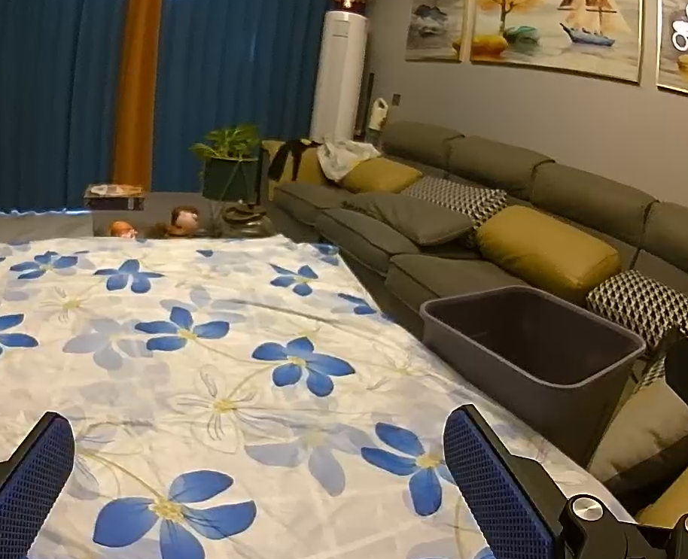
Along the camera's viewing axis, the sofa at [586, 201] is 6.1 ft out.
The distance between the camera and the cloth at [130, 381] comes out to 1.2 ft.
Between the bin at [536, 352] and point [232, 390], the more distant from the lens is the bin at [536, 352].
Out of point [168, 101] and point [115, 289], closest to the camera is point [115, 289].
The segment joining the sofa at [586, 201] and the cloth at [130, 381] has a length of 6.6 ft.
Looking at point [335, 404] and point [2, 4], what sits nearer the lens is point [335, 404].
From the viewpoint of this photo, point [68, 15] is 7.7 ft away.
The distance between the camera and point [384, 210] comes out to 7.2 ft.
